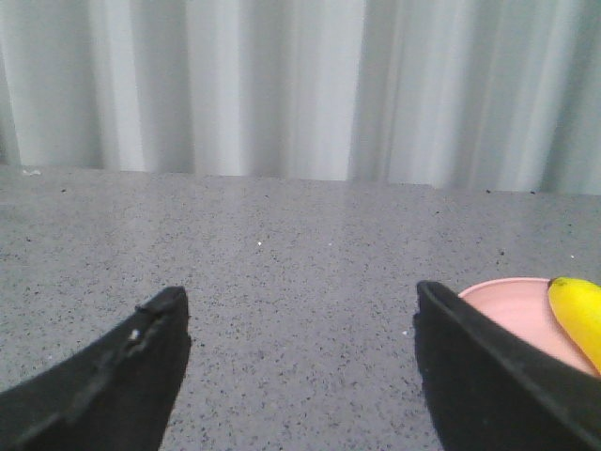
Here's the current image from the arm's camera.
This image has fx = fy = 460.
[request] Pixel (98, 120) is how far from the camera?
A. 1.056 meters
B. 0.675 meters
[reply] B. 0.675 meters
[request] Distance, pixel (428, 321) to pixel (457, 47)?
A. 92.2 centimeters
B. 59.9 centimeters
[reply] B. 59.9 centimeters
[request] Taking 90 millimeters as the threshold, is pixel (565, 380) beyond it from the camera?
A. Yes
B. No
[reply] B. No
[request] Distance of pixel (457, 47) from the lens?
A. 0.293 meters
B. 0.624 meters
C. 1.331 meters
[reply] B. 0.624 meters
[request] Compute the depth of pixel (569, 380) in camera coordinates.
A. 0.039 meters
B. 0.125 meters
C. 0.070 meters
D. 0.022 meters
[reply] C. 0.070 meters
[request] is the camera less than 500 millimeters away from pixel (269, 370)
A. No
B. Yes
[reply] B. Yes
